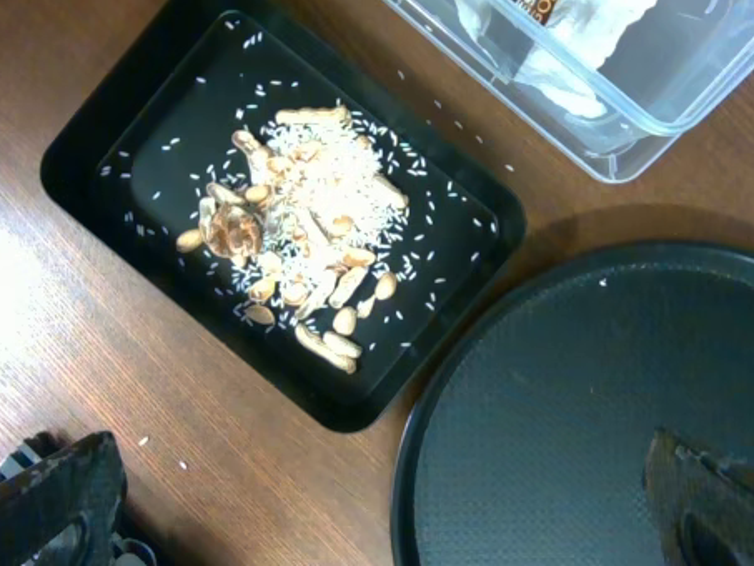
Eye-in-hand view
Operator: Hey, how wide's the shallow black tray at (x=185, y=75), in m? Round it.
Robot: 0.20 m
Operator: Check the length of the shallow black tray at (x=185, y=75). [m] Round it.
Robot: 0.28 m
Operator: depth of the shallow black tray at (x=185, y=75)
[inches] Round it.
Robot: 15 in
